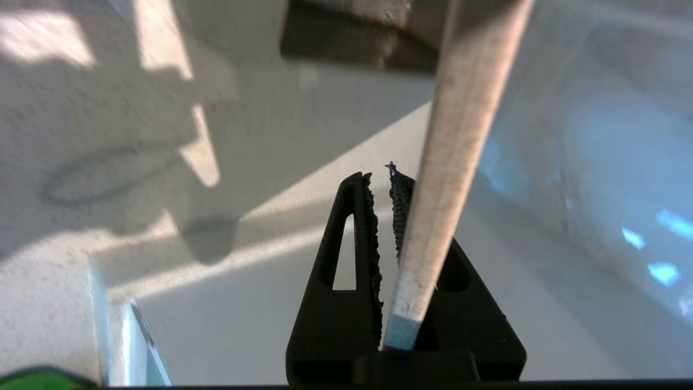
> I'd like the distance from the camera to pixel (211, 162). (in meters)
Looks like 0.291 m.
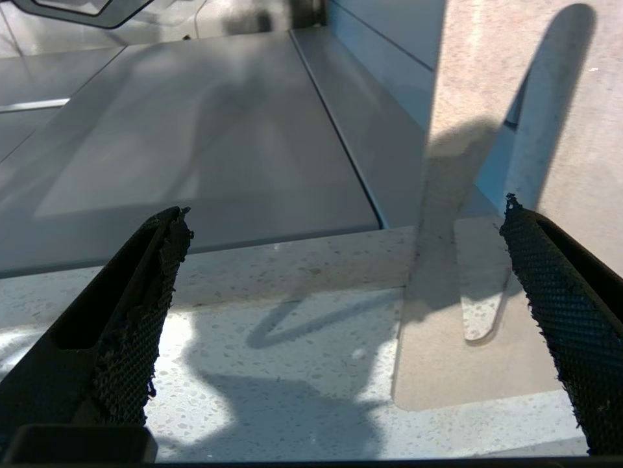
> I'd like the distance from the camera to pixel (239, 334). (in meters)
Looks like 0.190 m.
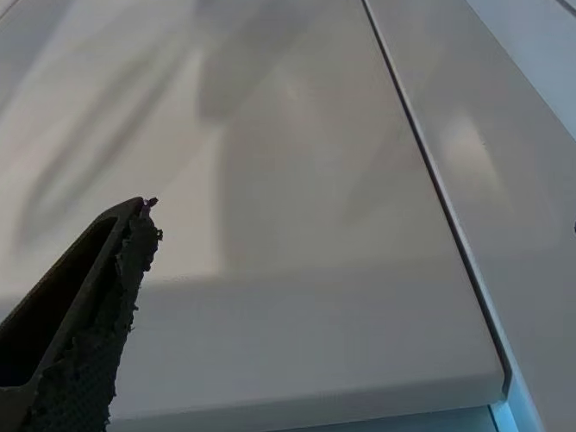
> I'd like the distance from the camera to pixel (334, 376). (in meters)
Looks like 0.183 m.
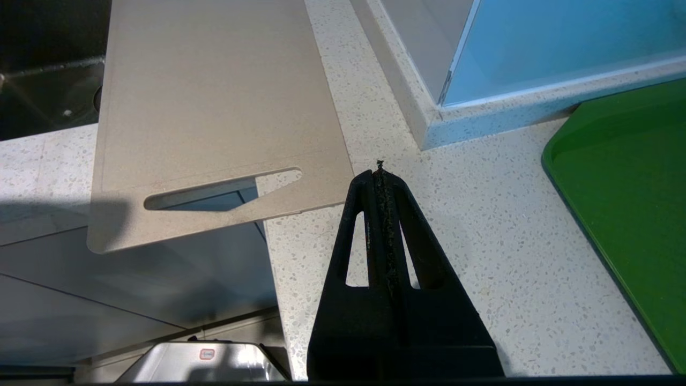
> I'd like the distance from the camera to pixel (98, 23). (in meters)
Looks like 0.721 m.
